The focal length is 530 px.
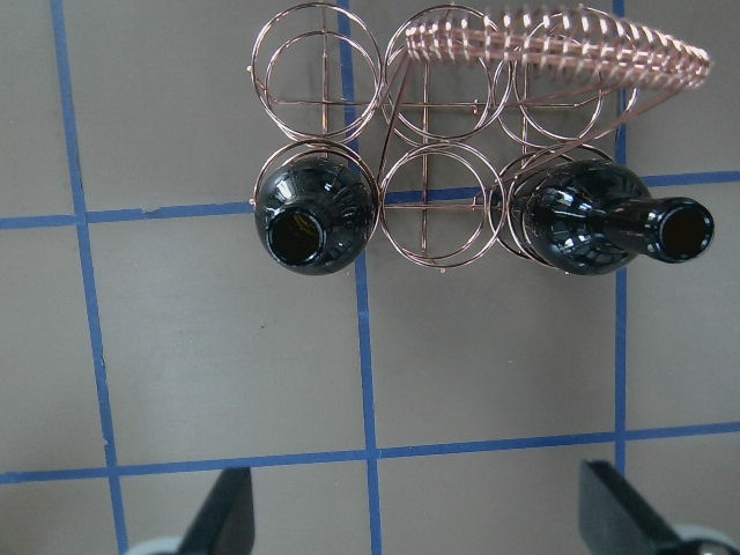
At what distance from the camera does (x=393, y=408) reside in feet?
1.644

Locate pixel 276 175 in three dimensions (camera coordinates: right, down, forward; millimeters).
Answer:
(-58, -58, 312)

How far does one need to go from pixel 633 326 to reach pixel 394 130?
0.932 feet

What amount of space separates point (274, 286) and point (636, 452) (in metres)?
0.379

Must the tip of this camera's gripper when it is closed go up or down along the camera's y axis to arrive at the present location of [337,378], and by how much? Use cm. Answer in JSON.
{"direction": "down", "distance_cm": 3.7}

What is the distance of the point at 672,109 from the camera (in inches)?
18.50

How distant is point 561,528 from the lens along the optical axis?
0.520m

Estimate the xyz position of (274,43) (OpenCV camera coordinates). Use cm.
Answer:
(-8.8, -19.7, 45.7)

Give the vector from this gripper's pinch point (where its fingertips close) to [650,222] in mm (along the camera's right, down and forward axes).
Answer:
(111, -83, 78)

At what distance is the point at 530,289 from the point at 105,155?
0.396m

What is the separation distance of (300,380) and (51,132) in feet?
1.013

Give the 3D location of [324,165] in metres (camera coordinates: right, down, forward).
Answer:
(-0.031, -0.063, 0.312)

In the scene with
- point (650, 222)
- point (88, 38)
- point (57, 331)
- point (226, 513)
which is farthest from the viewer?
point (57, 331)

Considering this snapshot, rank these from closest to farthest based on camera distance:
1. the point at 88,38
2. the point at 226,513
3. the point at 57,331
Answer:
the point at 226,513, the point at 88,38, the point at 57,331

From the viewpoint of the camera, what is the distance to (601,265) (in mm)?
313

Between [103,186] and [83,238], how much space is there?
50 mm

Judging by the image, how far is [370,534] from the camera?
20.37 inches

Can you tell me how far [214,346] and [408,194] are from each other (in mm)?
224

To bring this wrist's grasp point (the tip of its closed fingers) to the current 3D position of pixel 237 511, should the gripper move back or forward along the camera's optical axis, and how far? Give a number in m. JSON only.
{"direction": "back", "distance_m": 0.031}

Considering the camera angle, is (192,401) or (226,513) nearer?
(226,513)

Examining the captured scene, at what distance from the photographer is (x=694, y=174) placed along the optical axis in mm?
478

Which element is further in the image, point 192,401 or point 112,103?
point 192,401

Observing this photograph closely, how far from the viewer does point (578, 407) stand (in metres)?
0.505

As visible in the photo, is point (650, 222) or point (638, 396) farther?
point (638, 396)

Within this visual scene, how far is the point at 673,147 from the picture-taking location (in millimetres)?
475

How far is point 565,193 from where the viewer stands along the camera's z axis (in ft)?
1.032

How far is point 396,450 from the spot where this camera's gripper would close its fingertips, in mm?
363
